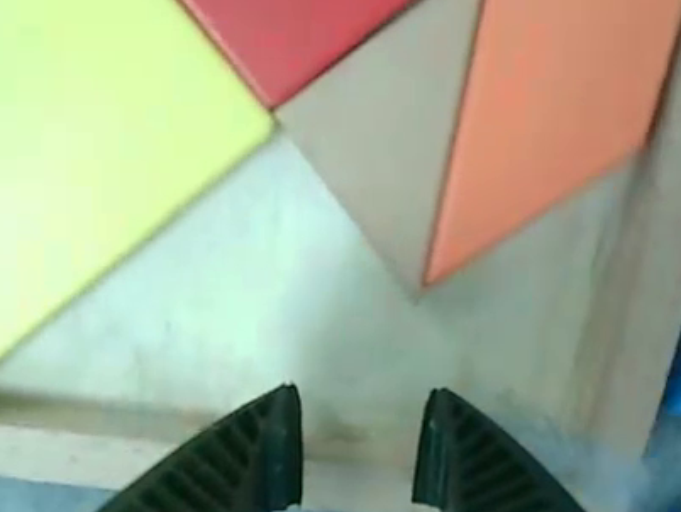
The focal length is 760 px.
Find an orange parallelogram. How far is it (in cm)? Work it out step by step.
Position in the image: (563, 75)
Opposite edges: (471, 53), (654, 110)
Span in the image = √((654 - 471)² + (110 - 53)²) = 192 px
Physical span ≈ 2.8 cm
Distance = focal length × physical span / span in the image = 760 × 2.8 / 192 = 11.1 cm
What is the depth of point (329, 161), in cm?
11.8
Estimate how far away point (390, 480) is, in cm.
13.2
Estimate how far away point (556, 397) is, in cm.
13.0
